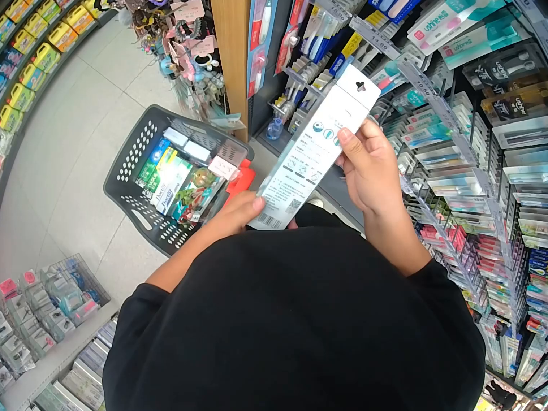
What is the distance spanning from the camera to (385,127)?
703mm

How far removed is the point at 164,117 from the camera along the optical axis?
2.467 ft

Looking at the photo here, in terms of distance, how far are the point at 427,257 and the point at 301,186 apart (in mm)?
215

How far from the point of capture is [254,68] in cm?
44.9

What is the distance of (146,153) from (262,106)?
0.524 meters

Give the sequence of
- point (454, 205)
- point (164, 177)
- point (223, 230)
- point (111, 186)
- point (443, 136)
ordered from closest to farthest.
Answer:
point (223, 230)
point (443, 136)
point (454, 205)
point (111, 186)
point (164, 177)

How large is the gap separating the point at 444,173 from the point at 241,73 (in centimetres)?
61.7

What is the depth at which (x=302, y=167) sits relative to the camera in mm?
240

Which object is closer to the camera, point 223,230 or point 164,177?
point 223,230

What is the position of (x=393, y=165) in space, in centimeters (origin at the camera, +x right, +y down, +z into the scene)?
(13.3, -4.6, 22.0)

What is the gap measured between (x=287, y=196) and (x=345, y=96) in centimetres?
13.1

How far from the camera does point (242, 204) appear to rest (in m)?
0.256

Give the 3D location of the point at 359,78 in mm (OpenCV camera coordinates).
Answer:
(90, -135, 193)

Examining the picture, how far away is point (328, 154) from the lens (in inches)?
9.19

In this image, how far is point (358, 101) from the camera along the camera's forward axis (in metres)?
0.204

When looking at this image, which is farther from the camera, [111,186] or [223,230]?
[111,186]

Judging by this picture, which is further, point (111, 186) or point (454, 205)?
point (111, 186)

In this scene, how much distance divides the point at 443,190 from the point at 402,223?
1.583ft

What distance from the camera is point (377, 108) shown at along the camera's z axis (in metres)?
0.610

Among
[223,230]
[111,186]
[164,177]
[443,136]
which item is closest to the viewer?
[223,230]

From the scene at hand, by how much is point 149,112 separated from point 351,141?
0.751m

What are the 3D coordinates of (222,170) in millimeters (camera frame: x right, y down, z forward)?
(-207, -141, 875)

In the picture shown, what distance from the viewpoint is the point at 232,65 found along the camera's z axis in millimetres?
443
